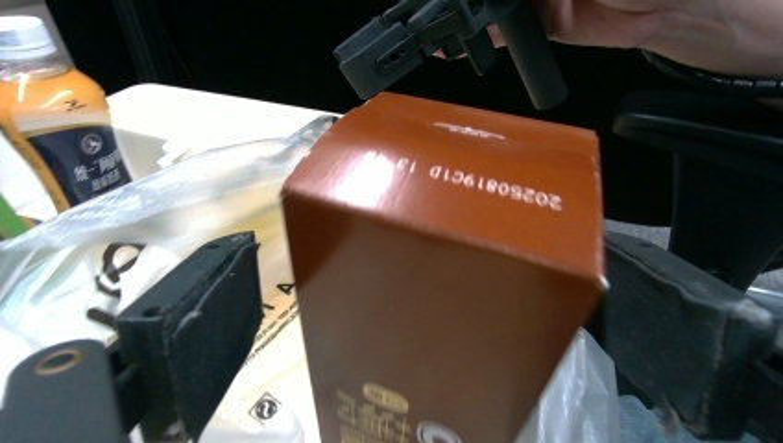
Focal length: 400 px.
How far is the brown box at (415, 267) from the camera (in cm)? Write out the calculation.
Actual size ≈ 5.4 cm
Edges: (294, 267), (602, 267)
Apparent size = 602 - 294 = 308 px
Depth = focal length × actual size / apparent size = 400 × 5.4 / 308 = 7.0 cm
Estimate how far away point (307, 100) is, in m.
1.17
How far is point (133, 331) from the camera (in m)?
0.06
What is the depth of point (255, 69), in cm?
117.7
